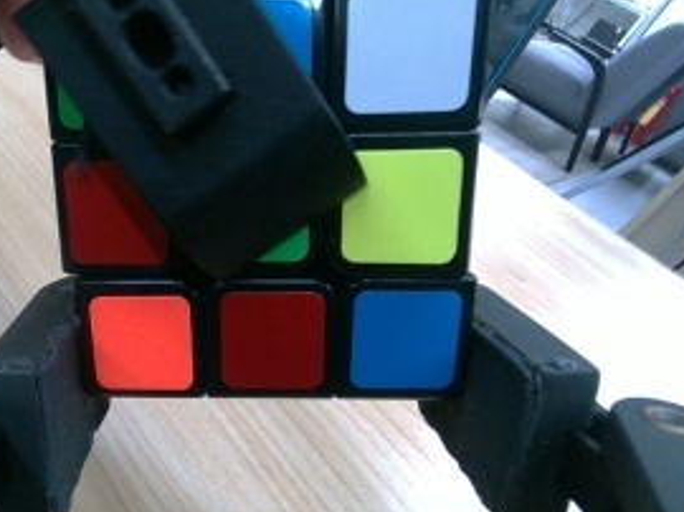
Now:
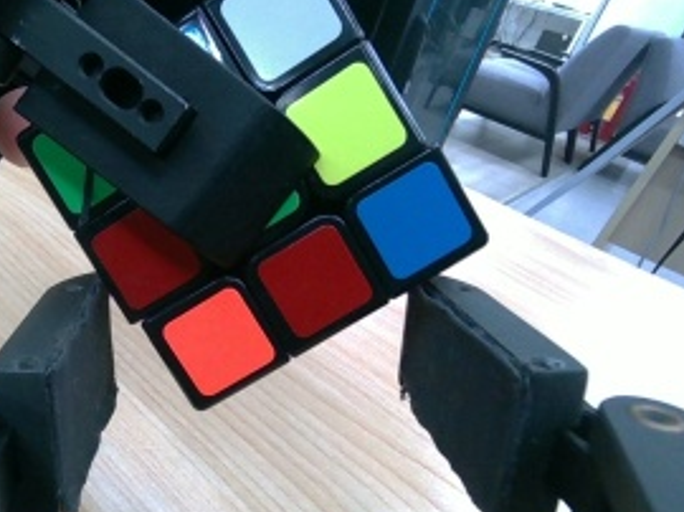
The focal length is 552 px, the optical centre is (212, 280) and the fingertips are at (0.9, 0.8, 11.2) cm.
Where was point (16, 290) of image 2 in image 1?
[21, 175]
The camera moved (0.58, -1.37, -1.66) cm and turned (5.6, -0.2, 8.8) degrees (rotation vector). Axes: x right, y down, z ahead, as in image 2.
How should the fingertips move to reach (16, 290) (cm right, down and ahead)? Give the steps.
Same point in image 1: (21, 175)
Lens distortion: small
Corrected for the turn = (21, 175) rotated by (-5.6, 0.2, -8.8) degrees = (16, 260)
Disparity in y = 260 − 290 = -30 px
Pixels from centre = 260 − 280 = -20 px
Depth = (focal length × move down − pixels from centre × move ahead) ÷ disparity = (552 × (-1.37) − (-20) × (-1.66)) ÷ (-30) = (-756.24 − 33.2) ÷ (-30) = -789.44 ÷ (-30) = 26.3 cm
Right of the camera = (x − centre x) × depth ÷ focal length = (16 − 212) × 26.3 ÷ 552 = -9.3 cm
Down from the camera = (y − centre y) × depth ÷ focal length = (290 − 280) × 26.3 ÷ 552 = 0.5 cm
From the fingertips = (right, down, depth) − fingertips = (-9.3, 0.5, 26.3) − (0.9, 0.8, 11.2) = (-10.2, -0.3, 15.1) cm
Between the fingers? no
